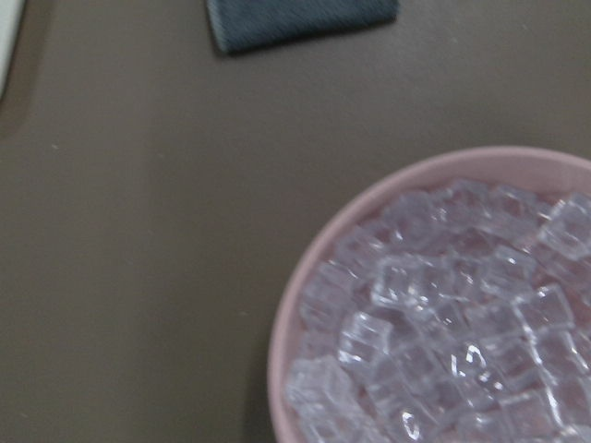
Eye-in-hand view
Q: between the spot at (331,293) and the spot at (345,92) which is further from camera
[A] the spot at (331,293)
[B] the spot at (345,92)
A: [B]
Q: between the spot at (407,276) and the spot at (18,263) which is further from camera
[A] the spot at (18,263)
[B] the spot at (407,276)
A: [A]
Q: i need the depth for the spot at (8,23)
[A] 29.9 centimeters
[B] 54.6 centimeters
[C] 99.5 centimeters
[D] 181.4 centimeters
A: [A]
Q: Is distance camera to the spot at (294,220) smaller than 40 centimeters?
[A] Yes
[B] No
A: [A]
